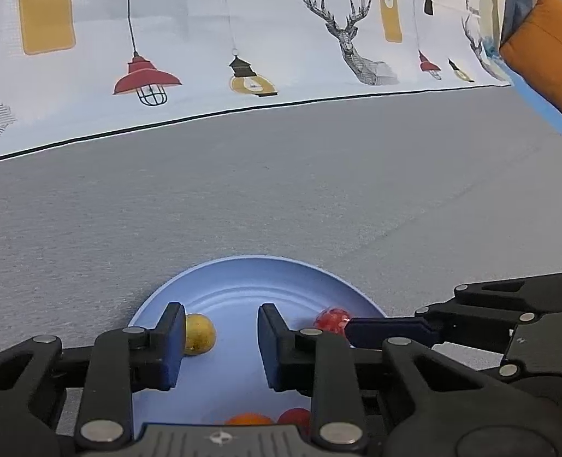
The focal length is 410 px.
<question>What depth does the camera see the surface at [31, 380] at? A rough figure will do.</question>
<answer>0.07 metres</answer>
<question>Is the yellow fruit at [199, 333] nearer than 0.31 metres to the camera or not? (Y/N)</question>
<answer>Y</answer>
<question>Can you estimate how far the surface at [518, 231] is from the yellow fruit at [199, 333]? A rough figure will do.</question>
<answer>0.45 metres</answer>
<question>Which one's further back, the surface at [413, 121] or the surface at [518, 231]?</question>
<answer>The surface at [413, 121]</answer>
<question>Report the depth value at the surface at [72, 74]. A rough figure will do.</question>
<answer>0.37 metres</answer>
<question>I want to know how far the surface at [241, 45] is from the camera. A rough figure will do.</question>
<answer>0.50 metres</answer>
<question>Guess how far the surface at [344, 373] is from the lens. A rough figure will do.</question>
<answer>0.09 metres</answer>
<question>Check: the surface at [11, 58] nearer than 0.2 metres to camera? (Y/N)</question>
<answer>N</answer>
